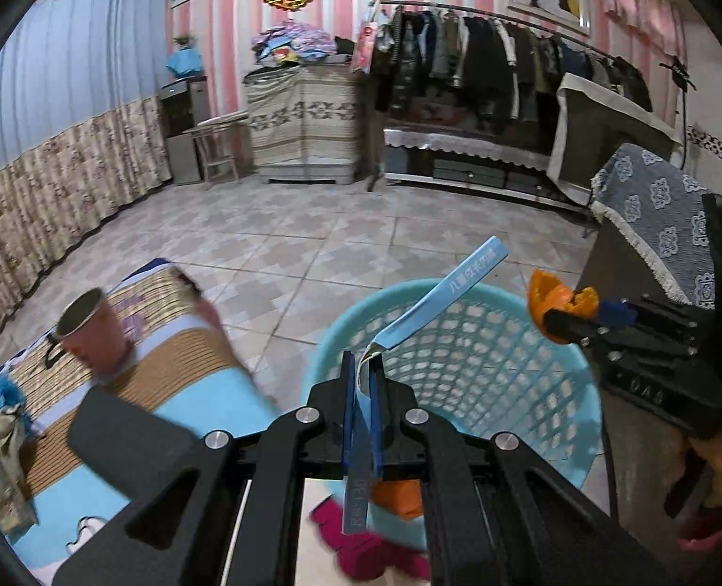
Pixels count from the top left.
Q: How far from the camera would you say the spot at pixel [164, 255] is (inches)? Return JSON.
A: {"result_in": 51.2}
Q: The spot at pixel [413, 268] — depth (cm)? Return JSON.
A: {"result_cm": 117.5}
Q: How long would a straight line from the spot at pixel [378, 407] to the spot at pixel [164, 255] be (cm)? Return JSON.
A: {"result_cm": 163.5}
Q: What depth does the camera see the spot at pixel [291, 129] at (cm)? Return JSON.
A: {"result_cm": 169.3}
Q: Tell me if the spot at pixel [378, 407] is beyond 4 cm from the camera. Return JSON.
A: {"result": true}
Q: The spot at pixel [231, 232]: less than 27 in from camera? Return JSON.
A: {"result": false}
